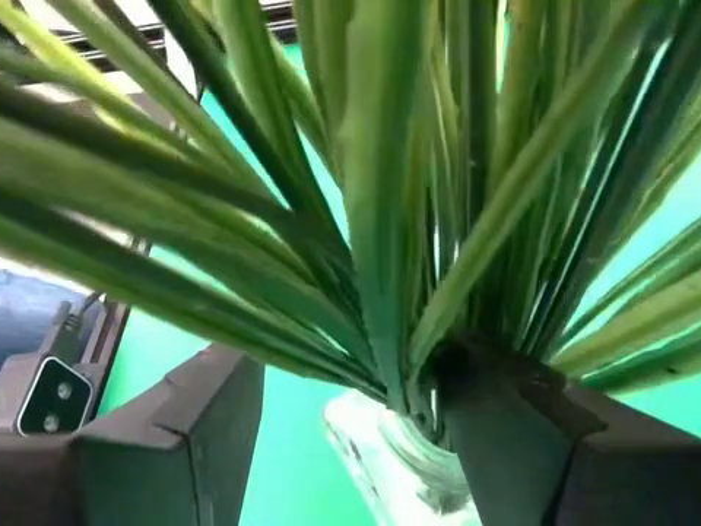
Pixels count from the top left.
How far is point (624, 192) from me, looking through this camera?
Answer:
Depth: 3.2 in.
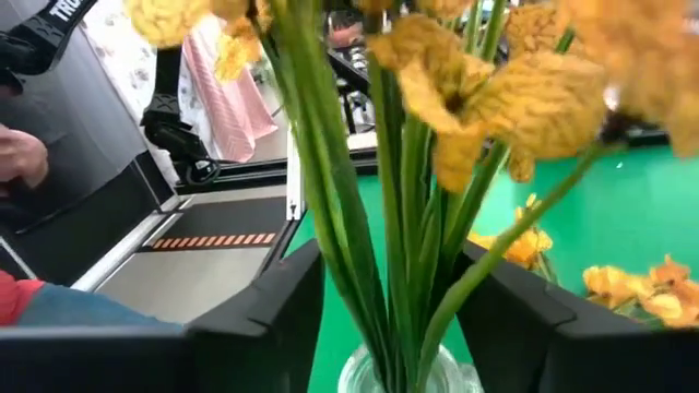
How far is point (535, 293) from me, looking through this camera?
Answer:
Depth: 2.7 in.
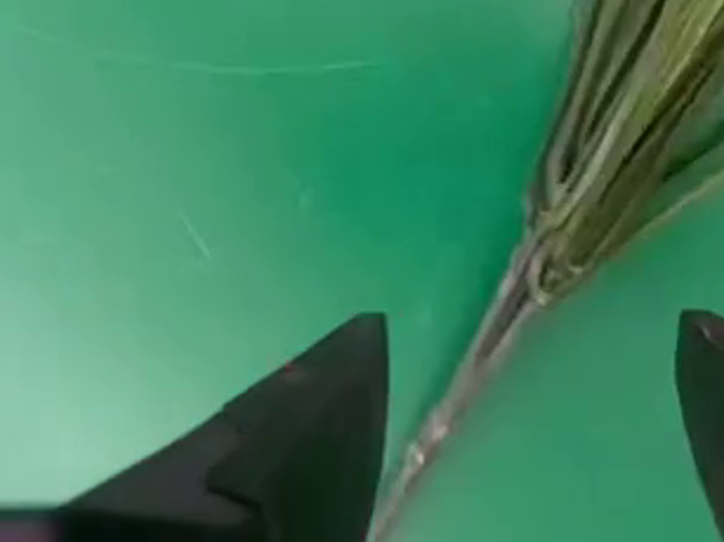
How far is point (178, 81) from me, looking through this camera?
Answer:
Depth: 5.5 in.
